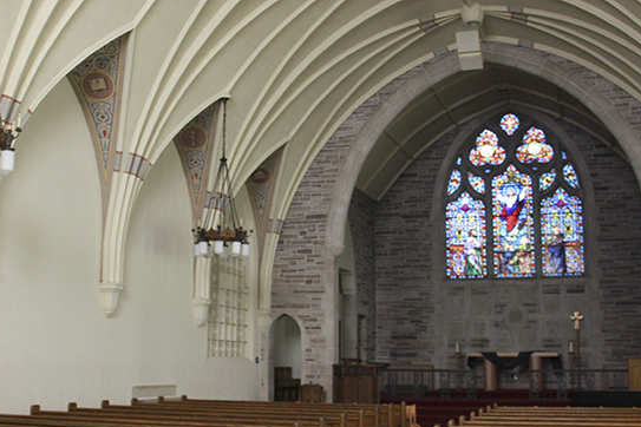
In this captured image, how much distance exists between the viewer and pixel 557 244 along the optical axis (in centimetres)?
2241

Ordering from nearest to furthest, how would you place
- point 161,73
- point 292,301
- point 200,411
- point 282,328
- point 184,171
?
point 200,411 → point 161,73 → point 184,171 → point 292,301 → point 282,328

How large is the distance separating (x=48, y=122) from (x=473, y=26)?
9.14m

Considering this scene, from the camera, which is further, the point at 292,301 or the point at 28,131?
the point at 292,301

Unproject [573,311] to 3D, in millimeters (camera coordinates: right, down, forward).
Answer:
(6221, 2421, 21848)

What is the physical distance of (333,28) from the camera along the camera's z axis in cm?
1570

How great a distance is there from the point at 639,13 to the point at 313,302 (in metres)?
8.23

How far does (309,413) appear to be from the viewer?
9.93 meters

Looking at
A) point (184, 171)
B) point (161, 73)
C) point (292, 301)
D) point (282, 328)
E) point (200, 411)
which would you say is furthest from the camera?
point (282, 328)

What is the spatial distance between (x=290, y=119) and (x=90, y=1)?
695 cm

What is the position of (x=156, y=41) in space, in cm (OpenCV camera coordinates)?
(-230, -240, 1211)

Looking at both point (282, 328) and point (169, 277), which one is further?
point (282, 328)

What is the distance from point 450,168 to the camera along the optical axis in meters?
23.3

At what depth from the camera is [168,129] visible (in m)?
13.1

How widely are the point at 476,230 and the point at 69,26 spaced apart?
48.4 feet

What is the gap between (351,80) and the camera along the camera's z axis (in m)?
17.6

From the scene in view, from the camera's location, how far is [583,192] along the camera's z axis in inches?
875

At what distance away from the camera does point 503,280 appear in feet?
74.0

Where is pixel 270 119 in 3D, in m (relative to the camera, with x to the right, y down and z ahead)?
(-0.92, -1.74, 16.12)

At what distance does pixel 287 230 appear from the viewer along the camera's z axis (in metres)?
18.3

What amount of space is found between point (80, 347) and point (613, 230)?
14.6 m

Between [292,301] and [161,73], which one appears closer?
[161,73]

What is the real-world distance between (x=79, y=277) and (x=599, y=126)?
46.9ft
